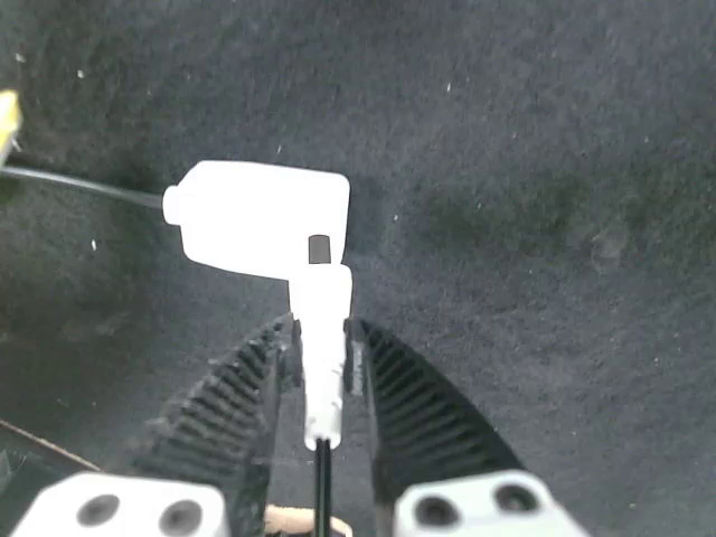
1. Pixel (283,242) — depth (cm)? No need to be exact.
15 cm.
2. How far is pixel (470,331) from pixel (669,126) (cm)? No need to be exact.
9 cm.
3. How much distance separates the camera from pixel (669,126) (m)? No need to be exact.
0.14 m.
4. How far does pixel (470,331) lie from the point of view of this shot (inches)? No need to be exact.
7 in.
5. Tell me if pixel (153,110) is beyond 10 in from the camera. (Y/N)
N.
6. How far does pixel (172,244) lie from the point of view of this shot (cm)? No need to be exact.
18 cm.
